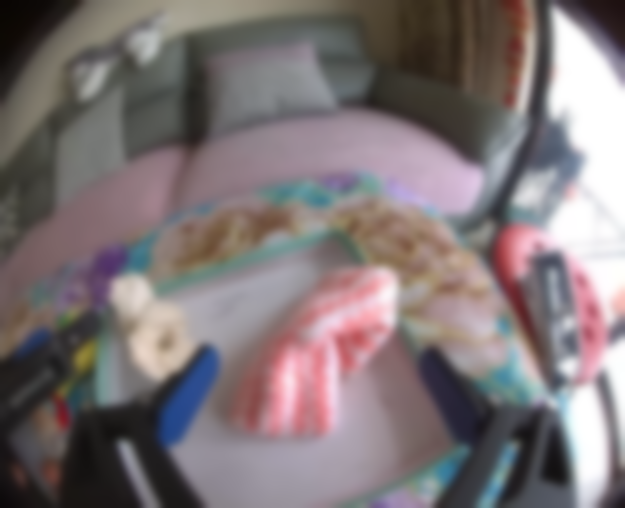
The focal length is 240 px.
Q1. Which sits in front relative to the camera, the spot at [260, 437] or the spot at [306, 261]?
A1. spot at [260, 437]

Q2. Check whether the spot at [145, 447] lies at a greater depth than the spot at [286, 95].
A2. no

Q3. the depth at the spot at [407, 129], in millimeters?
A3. 545

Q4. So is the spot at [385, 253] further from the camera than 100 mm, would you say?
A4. yes

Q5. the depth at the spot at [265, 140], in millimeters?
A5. 498

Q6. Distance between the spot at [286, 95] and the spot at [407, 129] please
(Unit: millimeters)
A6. 361

